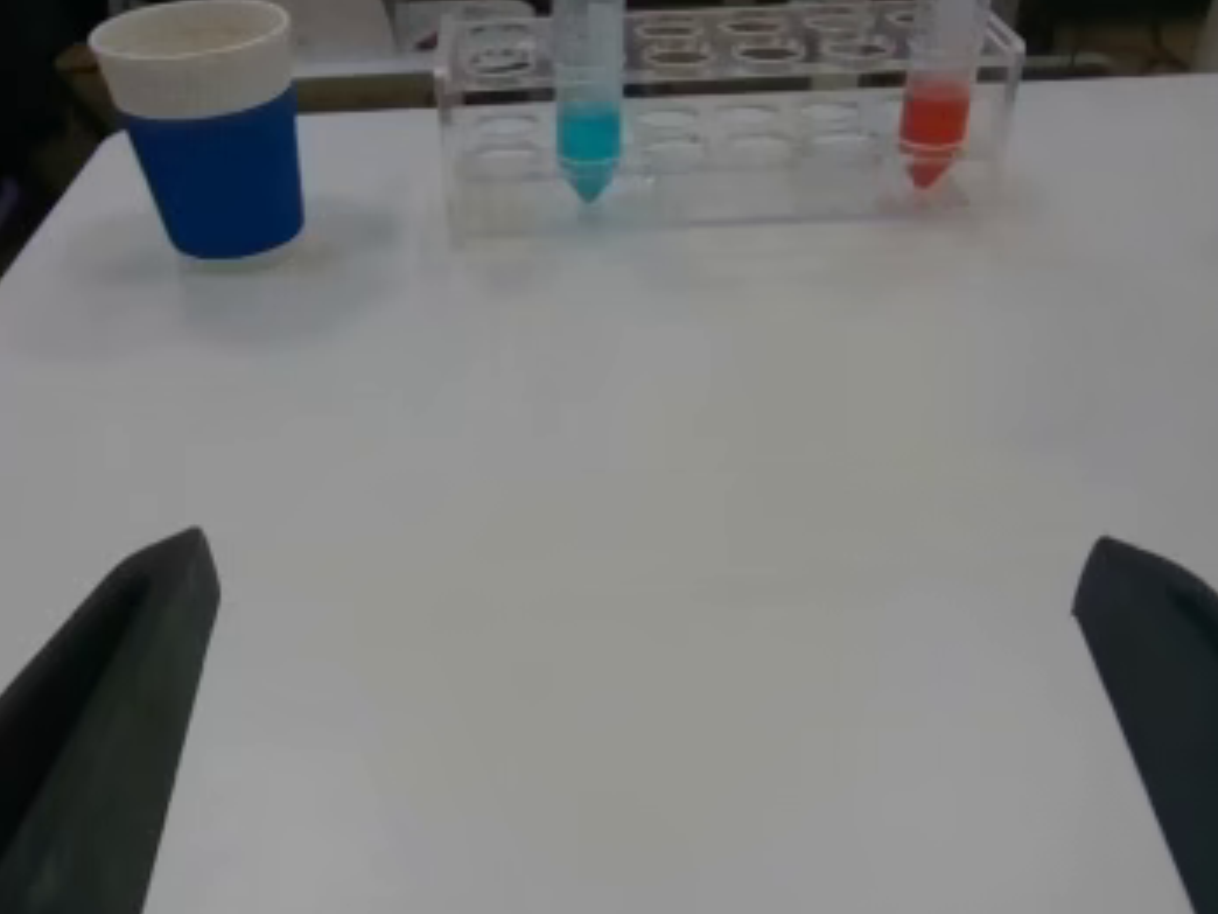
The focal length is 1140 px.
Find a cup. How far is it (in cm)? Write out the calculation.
Position in the image: (208, 96)
Edge pixels: (130, 136), (291, 124)
Size in pixels = √((291 - 130)² + (136 - 124)²) = 161 px
Actual size ≈ 6.2 cm
Depth = focal length × actual size / size in pixels = 1140 × 6.2 / 161 = 43.9 cm
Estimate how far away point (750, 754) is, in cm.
28.3
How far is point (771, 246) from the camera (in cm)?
48.2
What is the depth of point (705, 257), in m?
0.476
